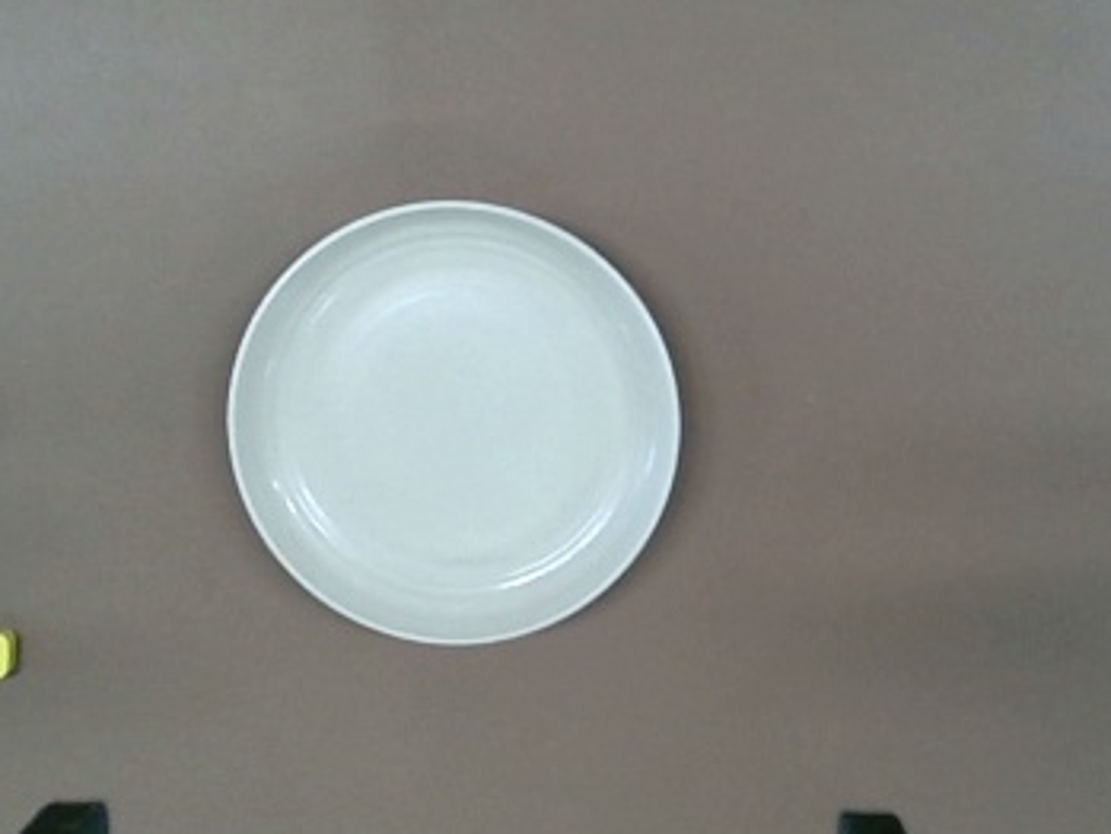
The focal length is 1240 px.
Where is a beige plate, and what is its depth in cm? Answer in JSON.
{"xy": [456, 421], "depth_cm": 56.0}
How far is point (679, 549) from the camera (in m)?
0.571
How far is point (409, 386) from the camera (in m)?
0.558
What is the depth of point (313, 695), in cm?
58.9
